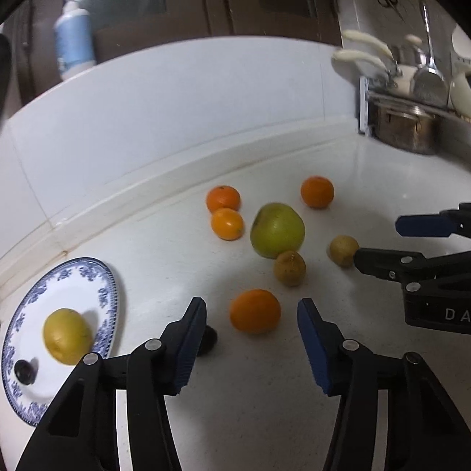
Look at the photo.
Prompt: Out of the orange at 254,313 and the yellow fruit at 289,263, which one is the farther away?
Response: The yellow fruit lies farther out.

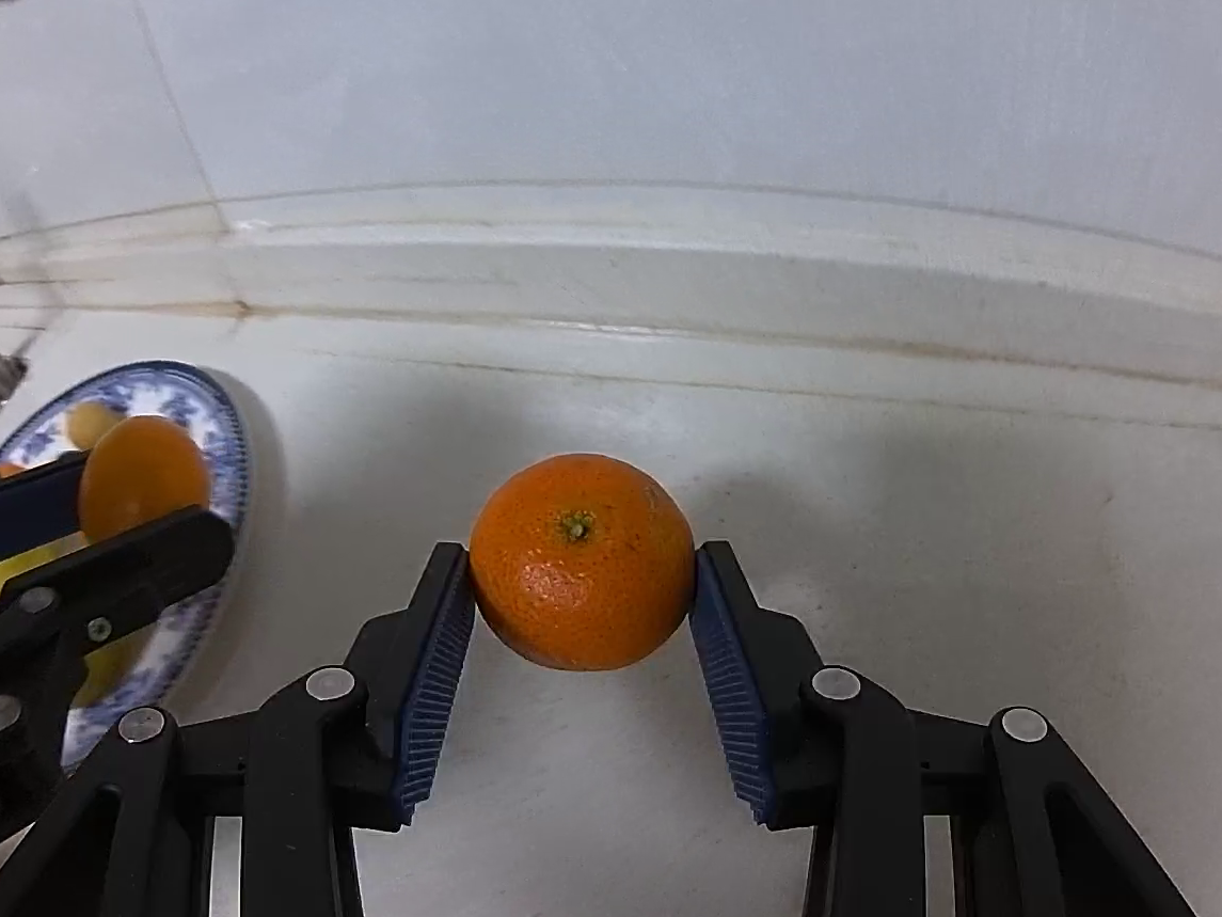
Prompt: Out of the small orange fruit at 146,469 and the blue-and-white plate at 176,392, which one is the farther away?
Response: The blue-and-white plate lies farther out.

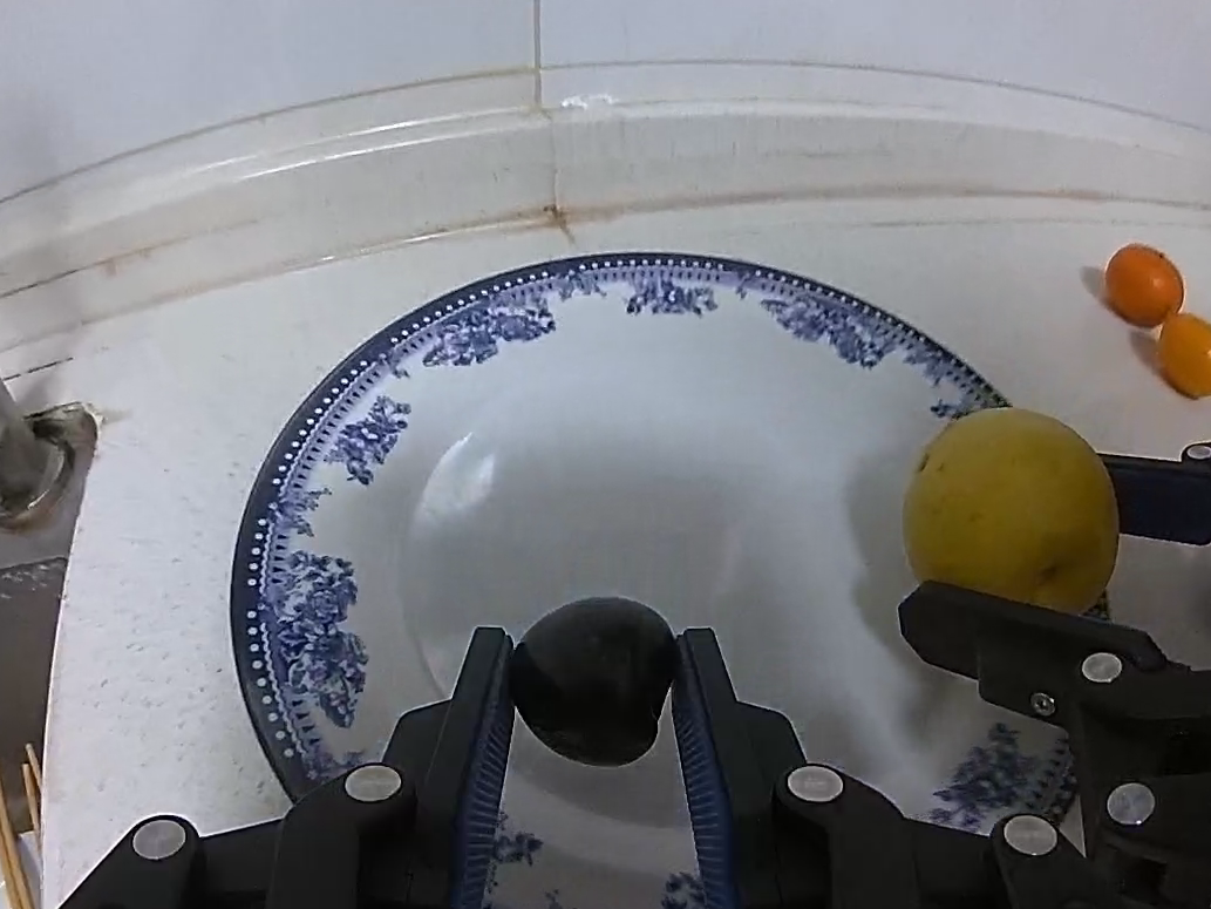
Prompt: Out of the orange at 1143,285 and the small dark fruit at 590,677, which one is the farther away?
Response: The orange lies farther out.

